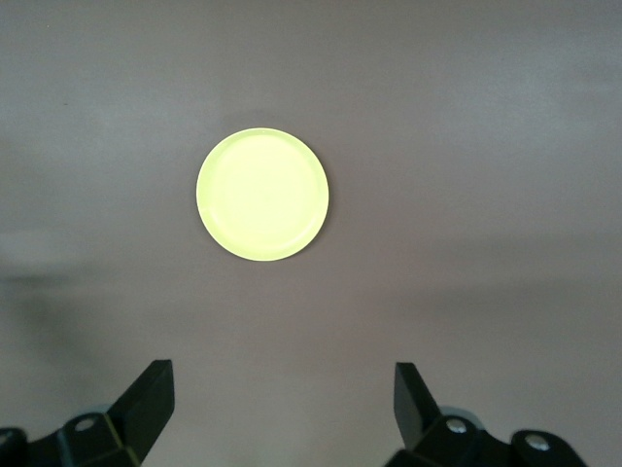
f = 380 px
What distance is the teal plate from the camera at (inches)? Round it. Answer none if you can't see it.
none

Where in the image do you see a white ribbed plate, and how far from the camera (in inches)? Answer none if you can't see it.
none

